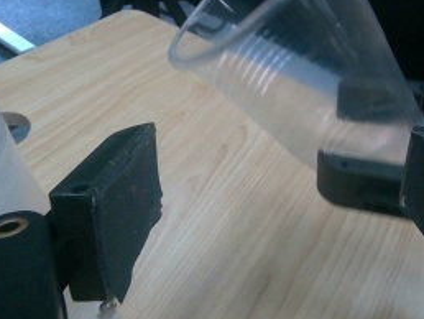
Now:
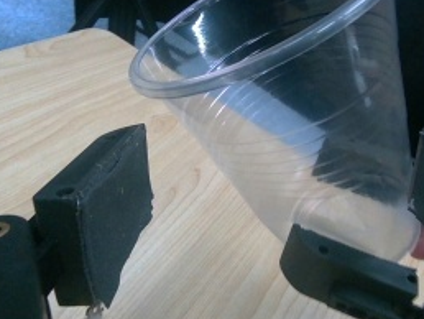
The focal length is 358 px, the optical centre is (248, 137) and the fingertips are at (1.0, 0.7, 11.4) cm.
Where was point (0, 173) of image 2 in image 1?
[72, 147]
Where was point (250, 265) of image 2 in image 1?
[306, 204]
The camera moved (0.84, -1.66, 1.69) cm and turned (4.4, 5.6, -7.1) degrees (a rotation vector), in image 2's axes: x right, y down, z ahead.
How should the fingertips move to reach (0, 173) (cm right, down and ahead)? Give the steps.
Match in image 1: (72, 147)
Lens distortion: small
Corrected for the turn = (72, 147) rotated by (-4.4, -5.6, 7.1) degrees = (24, 150)
Disparity in x = 24 − 0 = 24 px
Pixels from centre = 24 − 248 = -224 px
Depth = (focal length × move right − pixels from centre × move ahead) ÷ disparity = (358 × 0.84 − (-224) × 1.69) ÷ 24 = (300.72 − (-378.56)) ÷ 24 = 679.28 ÷ 24 = 28.3 cm
Right of the camera ≈ -19.8 cm
Down from the camera ≈ 2.9 cm
From the fingertips = (right, down, depth) − fingertips = (-19.8, 2.9, 28.3) − (1.0, 0.7, 11.4) = (-20.8, 2.2, 16.9) cm
Would closing now pinch that exact spot? no
